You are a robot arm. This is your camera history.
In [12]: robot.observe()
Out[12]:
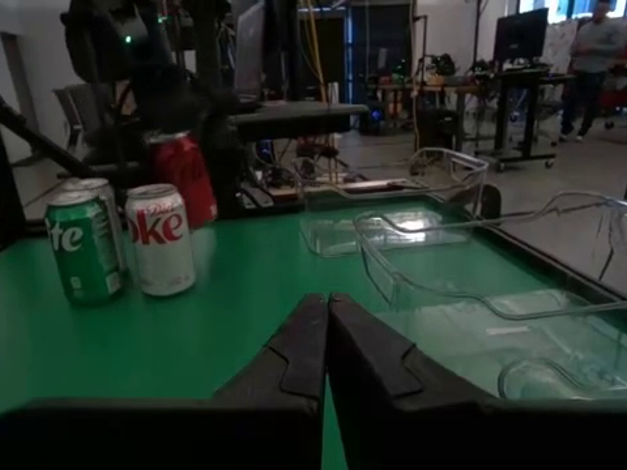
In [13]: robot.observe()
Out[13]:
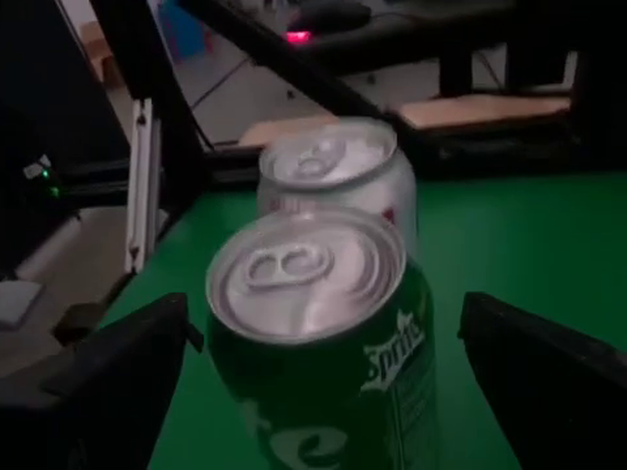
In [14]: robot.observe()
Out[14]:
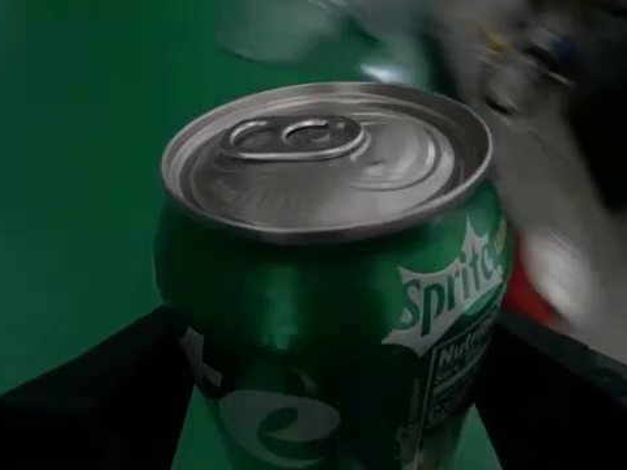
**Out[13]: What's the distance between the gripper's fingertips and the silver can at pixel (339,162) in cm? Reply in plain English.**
The distance separating the silver can at pixel (339,162) from the fingertips is 7.4 centimetres.

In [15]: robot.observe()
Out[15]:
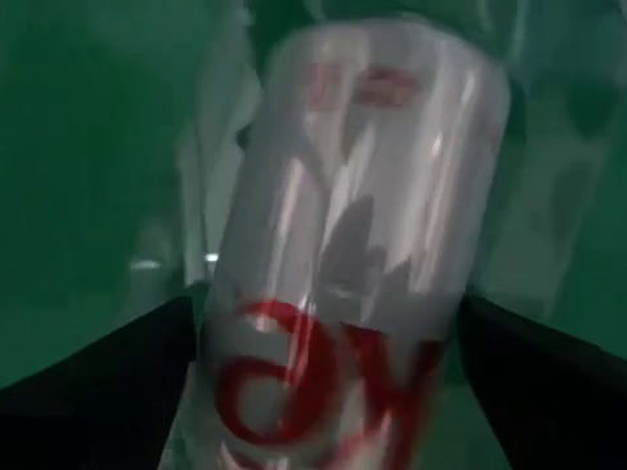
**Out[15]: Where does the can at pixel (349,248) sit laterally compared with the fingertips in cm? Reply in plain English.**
The horizontal offset in the image from the tool tip to the can at pixel (349,248) is 0.4 centimetres to the right.

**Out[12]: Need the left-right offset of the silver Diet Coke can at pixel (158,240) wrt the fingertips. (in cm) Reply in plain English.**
Lining my fingers up with the silver Diet Coke can at pixel (158,240) takes a sideways move of 14.3 centimetres to the left.

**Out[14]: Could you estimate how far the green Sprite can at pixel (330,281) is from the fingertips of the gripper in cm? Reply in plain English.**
From the end effector fingertips to the green Sprite can at pixel (330,281) it is 4.2 centimetres.

